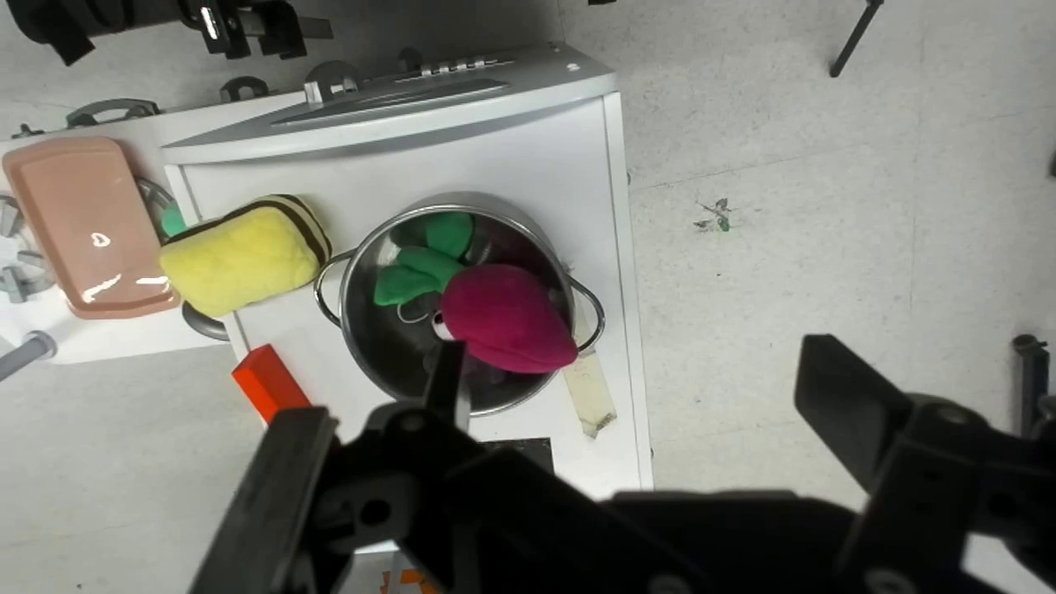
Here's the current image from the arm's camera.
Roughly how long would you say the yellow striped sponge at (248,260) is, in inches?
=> 3.3 inches
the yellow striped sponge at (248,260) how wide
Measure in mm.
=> 48 millimeters
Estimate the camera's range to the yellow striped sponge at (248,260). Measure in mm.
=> 308 millimeters
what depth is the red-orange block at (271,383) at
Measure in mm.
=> 372 millimeters
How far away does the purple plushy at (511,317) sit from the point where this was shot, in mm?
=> 292 millimeters
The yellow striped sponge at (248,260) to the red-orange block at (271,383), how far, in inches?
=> 3.8 inches
